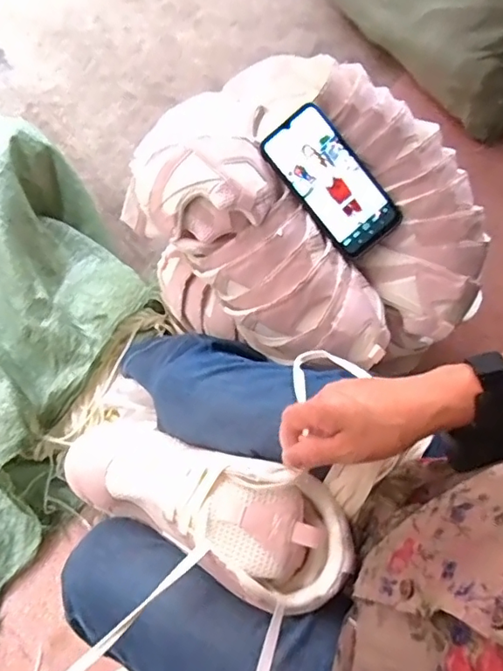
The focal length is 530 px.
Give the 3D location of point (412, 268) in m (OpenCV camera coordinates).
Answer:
(0.185, -0.077, 0.606)

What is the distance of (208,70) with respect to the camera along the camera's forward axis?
1210mm

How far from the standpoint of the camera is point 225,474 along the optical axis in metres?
0.43

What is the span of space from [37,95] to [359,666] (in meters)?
1.28

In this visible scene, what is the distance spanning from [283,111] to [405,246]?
0.843 feet

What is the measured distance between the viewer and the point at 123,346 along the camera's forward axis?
2.703ft

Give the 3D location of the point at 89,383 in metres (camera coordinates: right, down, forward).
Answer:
(-0.249, 0.073, 0.809)

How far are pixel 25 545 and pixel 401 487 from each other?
26.74 inches

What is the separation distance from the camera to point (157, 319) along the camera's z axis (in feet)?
2.83

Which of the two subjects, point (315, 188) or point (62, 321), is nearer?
point (315, 188)

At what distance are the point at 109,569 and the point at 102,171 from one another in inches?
35.79

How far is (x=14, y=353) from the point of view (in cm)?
83.5

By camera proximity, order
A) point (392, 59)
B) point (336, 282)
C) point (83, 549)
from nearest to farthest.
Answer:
point (83, 549) < point (336, 282) < point (392, 59)

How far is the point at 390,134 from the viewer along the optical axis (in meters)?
0.58

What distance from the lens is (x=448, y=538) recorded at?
1.071 feet

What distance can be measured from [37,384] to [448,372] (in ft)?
2.15

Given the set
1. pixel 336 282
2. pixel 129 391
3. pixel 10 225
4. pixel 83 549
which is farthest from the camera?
pixel 10 225

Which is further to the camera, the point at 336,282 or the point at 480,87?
the point at 480,87

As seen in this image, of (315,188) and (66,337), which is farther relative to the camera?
(66,337)

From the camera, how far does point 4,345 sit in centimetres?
83.1

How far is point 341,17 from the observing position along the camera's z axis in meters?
1.22

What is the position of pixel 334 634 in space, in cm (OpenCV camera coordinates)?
(6.4, 23.3, 41.1)

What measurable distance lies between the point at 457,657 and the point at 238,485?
19.3 cm
